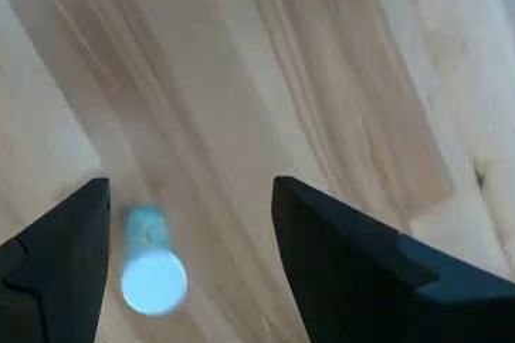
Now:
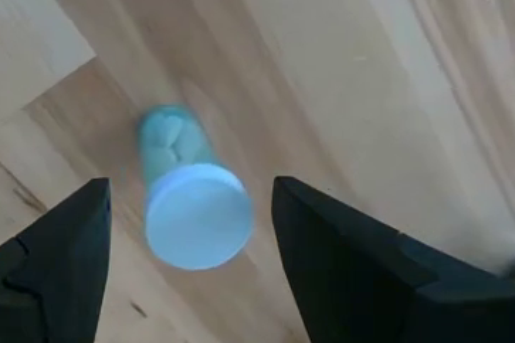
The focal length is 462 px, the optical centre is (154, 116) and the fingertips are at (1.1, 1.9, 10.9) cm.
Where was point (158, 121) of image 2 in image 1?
[139, 215]
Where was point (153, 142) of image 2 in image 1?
[134, 228]
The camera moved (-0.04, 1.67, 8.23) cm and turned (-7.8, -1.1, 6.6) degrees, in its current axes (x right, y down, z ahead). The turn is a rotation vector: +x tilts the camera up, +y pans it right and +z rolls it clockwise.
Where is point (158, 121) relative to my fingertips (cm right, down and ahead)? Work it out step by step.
Same point in image 1: (139, 215)
Lens distortion: small
Corrected for the turn = (139, 215) rotated by (7.8, 1.1, -6.6) degrees = (156, 151)
Disparity in y = 151 − 121 = 30 px
Pixels from centre = 151 − 116 = 35 px
Depth = (focal length × move down − pixels from centre × move ahead) / disparity = (462 × 1.67 − 35 × 8.23) / 30 = (771.54 − 288.05) / 30 = 483.49 / 30 = 16.1 cm
Right of the camera = (x − centre x) × depth / focal length = (158 − 154) × 16.1 / 462 = 0.1 cm
Down from the camera = (y − centre y) × depth / focal length = (121 − 116) × 16.1 / 462 = 0.2 cm
From the fingertips = (right, down, depth) − fingertips = (0.1, 0.2, 16.1) − (1.1, 1.9, 10.9) = (-1.0, -1.7, 5.2) cm
Between the fingers? no
